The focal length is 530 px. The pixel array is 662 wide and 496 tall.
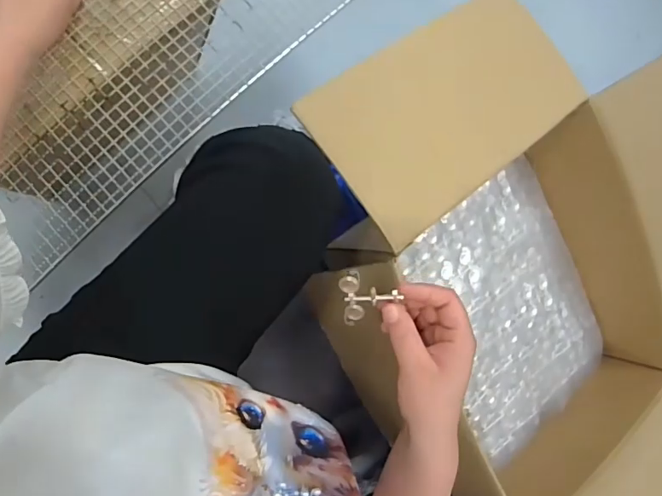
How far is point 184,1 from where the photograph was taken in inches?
19.24

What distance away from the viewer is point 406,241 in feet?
1.52

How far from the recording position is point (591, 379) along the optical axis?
758 mm

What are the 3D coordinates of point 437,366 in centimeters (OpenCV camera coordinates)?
(8.0, 8.5, 37.4)

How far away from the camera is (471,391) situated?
0.69 meters

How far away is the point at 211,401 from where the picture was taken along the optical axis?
1.091 ft

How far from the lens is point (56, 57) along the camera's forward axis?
1.463 ft

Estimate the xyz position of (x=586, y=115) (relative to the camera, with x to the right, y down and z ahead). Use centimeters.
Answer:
(31.7, -15.3, 57.3)

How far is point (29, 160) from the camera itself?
0.44 m

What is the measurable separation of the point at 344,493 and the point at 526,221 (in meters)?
0.51

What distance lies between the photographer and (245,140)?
1.447 ft

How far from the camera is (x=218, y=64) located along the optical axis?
0.50 meters

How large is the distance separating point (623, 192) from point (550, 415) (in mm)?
361

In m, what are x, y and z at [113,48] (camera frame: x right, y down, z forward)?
(-0.211, -0.201, 0.465)
